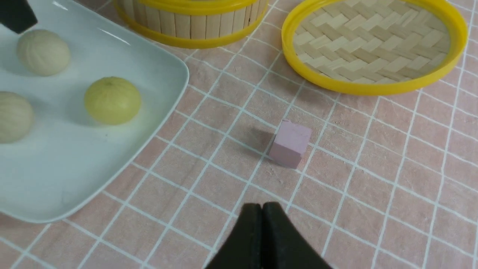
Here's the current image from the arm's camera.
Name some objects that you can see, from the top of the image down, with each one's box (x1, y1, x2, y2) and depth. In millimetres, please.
1. white plastic tray: [0, 0, 189, 223], 353 mm
2. yellow woven basket: [114, 0, 268, 49], 422 mm
3. woven basket lid: [293, 0, 450, 84], 468 mm
4. beige ball: [16, 30, 71, 76], 377 mm
5. yellow-green ball: [84, 77, 142, 125], 351 mm
6. beige ball: [0, 92, 34, 143], 342 mm
7. pink cube: [269, 119, 312, 169], 356 mm

